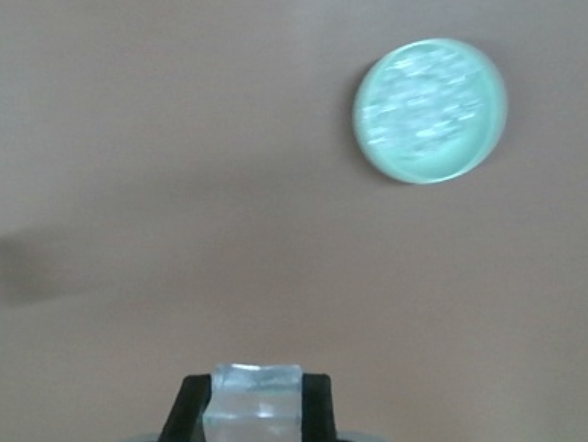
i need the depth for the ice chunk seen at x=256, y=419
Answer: 14.3 cm
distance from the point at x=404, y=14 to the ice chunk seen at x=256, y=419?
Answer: 52.1 cm
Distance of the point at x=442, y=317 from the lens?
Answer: 66.2 cm
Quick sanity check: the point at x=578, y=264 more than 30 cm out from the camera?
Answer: yes
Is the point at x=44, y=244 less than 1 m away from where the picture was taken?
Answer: yes
